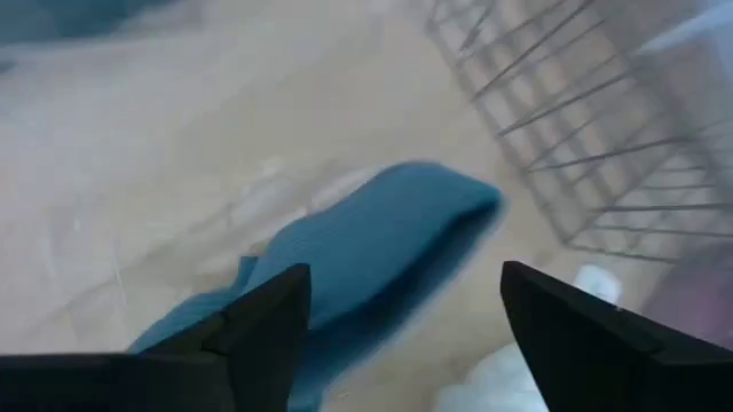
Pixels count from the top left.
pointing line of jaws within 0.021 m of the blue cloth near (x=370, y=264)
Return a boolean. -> False
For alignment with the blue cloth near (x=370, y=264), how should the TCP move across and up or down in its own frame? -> Left by 0.010 m / down by 0.045 m.
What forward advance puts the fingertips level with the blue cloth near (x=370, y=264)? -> Approximately 0.089 m.
